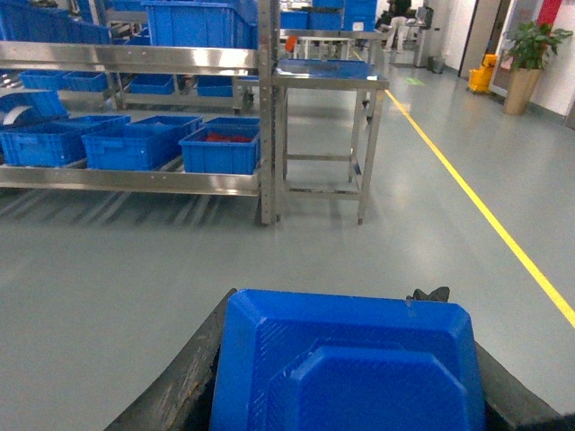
Q1. The surface at (217, 340) and the surface at (556, 309): which of them is farther from the lens?
A1. surface at (556, 309)

Q2. The surface at (278, 131) and the surface at (350, 312): which of them is farther from the lens?
A2. surface at (278, 131)

Q3. The surface at (264, 218) and the surface at (212, 410): which of them is farther from the lens?
A3. surface at (264, 218)

